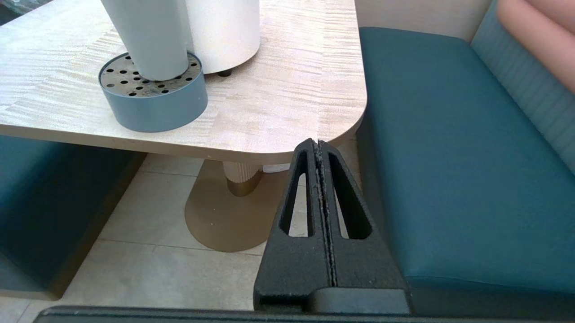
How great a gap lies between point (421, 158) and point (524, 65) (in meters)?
0.592

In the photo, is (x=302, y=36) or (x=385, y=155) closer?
(x=302, y=36)

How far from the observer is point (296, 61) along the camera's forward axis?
1.587 ft

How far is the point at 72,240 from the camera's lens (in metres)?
0.888

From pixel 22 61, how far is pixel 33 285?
0.661m

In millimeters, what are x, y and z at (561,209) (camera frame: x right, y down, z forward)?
(643, 111, 676)

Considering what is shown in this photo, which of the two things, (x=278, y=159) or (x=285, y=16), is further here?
(x=285, y=16)

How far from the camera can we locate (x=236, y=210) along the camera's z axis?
1.132 meters

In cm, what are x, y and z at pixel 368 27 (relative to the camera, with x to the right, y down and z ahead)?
(37.3, -62.8, 134.7)

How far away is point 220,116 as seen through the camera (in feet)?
1.226

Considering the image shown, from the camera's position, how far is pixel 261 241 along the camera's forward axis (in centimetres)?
105.0

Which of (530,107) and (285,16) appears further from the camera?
(530,107)

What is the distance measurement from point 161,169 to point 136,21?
3.526ft

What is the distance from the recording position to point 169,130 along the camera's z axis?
1.152 ft

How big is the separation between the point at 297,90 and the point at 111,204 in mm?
972

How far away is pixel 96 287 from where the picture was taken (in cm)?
92.2

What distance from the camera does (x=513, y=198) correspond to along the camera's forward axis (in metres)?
0.690

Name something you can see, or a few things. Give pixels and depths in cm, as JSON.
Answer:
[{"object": "table", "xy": [287, 103], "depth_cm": 39.9}]
